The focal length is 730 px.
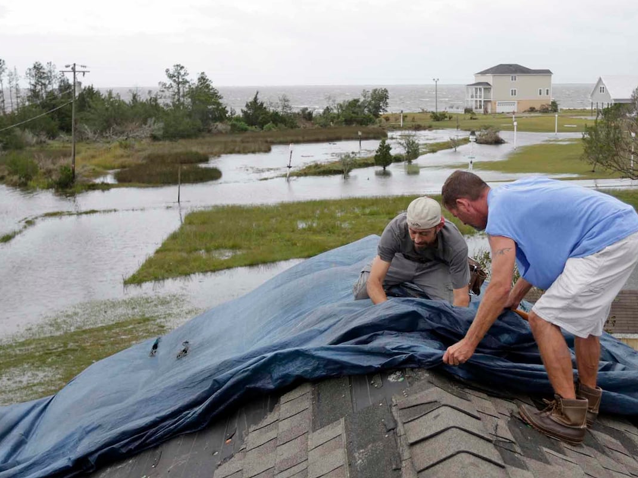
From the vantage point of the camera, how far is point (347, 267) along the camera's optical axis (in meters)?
8.46

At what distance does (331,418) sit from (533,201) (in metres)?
1.71

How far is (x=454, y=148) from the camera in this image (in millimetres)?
58513

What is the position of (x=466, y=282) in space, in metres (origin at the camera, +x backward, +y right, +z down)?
(-5.88, 1.19, 0.35)

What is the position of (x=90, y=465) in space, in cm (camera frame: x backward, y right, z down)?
(-477, -145, 144)

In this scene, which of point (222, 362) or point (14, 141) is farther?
point (14, 141)

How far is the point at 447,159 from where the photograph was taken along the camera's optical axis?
5175 cm

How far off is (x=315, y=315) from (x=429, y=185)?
33910 millimetres

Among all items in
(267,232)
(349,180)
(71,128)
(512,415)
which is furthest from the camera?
(71,128)

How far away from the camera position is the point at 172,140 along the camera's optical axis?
7253 centimetres

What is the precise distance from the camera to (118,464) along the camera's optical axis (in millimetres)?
4760

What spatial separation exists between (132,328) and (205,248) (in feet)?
29.8

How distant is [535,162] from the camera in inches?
1774

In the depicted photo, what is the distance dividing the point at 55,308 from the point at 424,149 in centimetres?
4258

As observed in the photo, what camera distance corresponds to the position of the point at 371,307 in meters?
5.14

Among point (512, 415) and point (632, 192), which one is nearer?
point (512, 415)

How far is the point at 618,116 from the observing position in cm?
3170

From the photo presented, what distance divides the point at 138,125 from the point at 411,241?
71.1m

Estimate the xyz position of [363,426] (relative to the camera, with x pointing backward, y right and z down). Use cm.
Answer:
(-378, 23, 96)

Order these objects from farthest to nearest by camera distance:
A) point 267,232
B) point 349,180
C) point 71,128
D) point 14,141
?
point 71,128, point 14,141, point 349,180, point 267,232

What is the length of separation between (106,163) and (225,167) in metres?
8.53

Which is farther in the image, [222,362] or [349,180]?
[349,180]

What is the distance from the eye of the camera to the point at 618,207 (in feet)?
13.6
